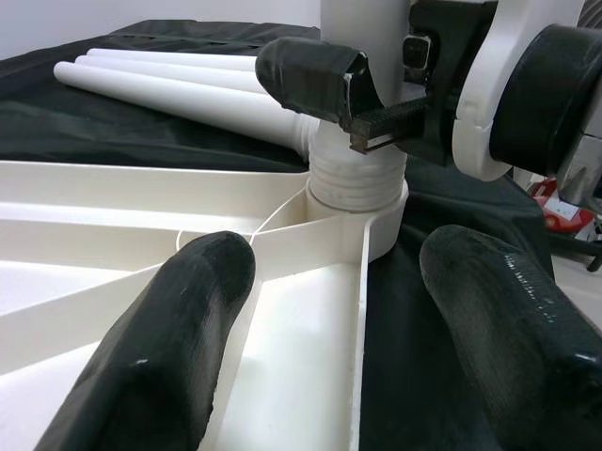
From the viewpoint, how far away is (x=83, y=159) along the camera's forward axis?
30.2 centimetres

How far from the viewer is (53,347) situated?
6.42 inches

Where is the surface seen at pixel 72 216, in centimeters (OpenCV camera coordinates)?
(-15.4, -0.5, 24.9)

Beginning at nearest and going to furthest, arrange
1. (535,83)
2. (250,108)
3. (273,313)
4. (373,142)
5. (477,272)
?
(477,272) < (535,83) < (373,142) < (273,313) < (250,108)

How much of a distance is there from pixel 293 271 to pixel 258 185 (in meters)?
0.06

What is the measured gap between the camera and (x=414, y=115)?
140mm

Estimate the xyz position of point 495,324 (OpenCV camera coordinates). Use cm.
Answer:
(3.3, 1.8, 6.6)

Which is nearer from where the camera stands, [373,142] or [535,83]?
[535,83]

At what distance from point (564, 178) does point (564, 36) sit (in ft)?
0.14

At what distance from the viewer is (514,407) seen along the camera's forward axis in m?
0.06

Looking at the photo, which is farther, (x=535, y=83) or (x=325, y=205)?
(x=325, y=205)

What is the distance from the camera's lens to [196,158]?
29.4cm

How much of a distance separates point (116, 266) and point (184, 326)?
0.18 meters

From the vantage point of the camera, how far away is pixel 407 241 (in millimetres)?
225

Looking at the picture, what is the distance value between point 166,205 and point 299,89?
134 mm

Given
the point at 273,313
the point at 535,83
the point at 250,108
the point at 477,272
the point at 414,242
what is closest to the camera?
the point at 477,272

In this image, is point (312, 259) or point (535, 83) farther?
point (312, 259)

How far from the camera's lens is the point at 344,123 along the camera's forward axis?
14.6 centimetres

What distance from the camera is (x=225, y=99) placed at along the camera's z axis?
0.31 m

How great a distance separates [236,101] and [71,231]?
6.27 inches

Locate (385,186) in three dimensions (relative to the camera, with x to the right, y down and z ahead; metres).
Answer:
(0.039, -0.019, 0.190)

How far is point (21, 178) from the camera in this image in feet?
0.81

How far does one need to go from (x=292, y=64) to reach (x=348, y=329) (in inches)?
4.63
